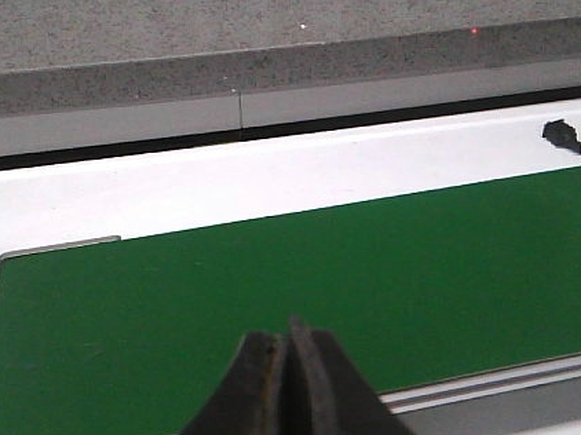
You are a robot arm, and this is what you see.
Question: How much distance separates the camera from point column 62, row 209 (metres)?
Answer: 0.569 m

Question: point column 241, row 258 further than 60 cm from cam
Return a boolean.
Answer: false

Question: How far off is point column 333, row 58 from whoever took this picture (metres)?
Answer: 0.596 m

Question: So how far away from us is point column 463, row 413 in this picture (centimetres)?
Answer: 38.3 cm

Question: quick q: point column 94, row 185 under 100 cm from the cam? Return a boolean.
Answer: true

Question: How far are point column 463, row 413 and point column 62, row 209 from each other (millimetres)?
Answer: 364 mm

